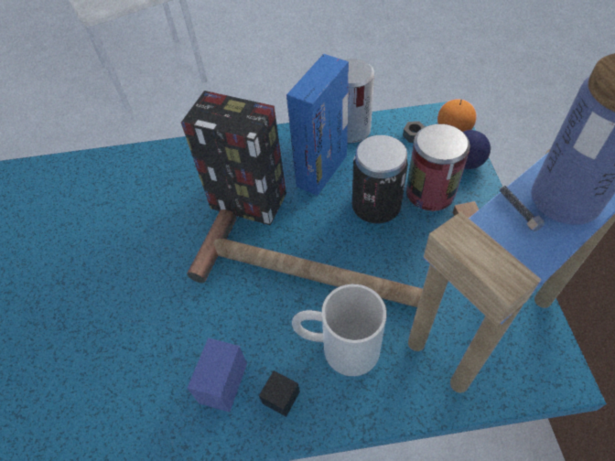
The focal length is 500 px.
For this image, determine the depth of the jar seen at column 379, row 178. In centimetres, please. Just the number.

65.0

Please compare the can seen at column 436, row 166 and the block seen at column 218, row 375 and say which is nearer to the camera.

block

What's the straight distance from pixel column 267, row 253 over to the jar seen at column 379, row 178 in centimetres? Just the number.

18.1

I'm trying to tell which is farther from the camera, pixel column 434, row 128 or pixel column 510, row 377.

pixel column 434, row 128

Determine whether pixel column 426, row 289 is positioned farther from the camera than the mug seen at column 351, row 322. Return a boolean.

False

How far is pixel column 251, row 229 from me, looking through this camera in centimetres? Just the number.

73.7

